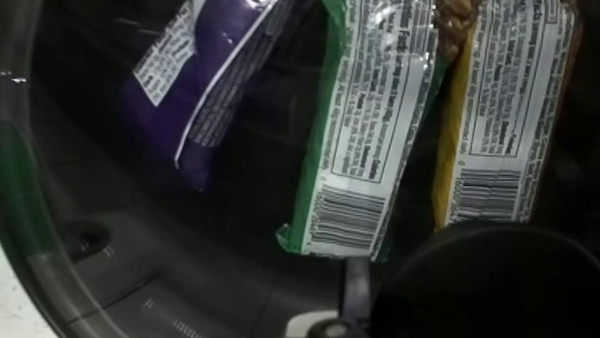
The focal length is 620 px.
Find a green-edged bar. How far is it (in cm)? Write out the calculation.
Position in the image: (365, 104)
Edges: (320, 95), (424, 113)
Span in the image = √((424 - 320)² + (113 - 95)²) = 106 px
Physical span ≈ 3.7 cm
Depth = focal length × physical span / span in the image = 620 × 3.7 / 106 = 21.6 cm
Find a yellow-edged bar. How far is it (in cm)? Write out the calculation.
Position in the image: (507, 95)
Edges: (457, 79), (558, 105)
Span in the image = √((558 - 457)² + (105 - 79)²) = 104 px
Physical span ≈ 3.8 cm
Depth = focal length × physical span / span in the image = 620 × 3.8 / 104 = 22.7 cm
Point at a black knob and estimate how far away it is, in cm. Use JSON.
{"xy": [488, 307], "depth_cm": 14.7}
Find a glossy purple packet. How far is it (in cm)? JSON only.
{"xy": [201, 69], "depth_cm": 19.9}
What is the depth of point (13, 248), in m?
0.197
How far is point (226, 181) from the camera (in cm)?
26.0
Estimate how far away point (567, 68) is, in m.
0.218
